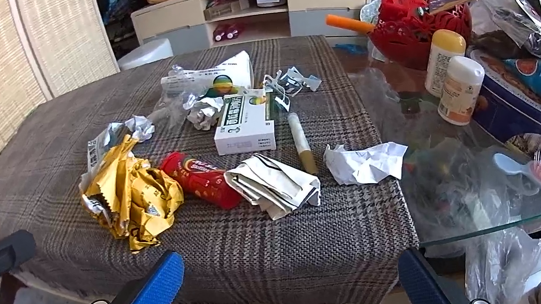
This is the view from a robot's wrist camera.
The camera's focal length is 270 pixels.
Compared to 44 mm, is the white medicine box wider?
Yes.
Check which of the pen and the red basket is farther from the camera.
The red basket.
Which is closer to where the photo was taken from, the white medicine box or the red snack pack?
The red snack pack.
